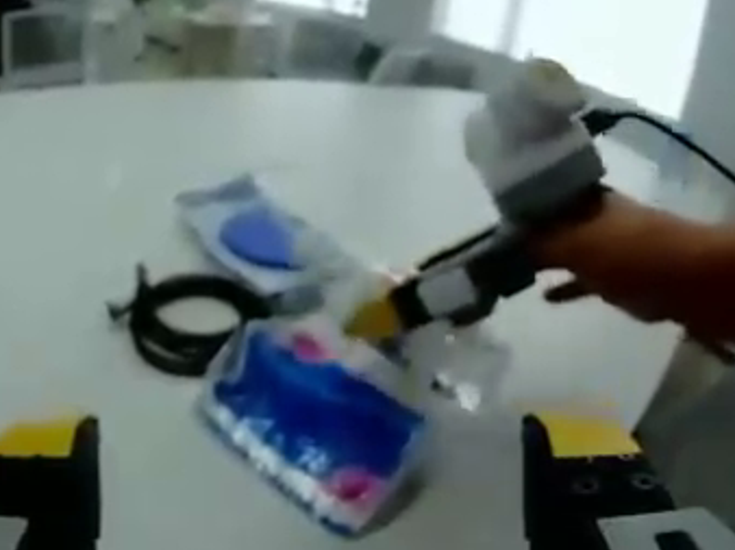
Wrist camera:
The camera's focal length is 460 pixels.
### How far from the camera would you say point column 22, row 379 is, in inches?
9.6

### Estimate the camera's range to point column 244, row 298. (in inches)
14.6

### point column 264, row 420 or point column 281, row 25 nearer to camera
point column 264, row 420

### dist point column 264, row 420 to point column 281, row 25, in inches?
124.8

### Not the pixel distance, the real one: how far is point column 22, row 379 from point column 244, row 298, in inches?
7.5

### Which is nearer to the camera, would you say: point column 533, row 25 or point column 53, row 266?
point column 53, row 266

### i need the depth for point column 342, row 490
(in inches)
9.7

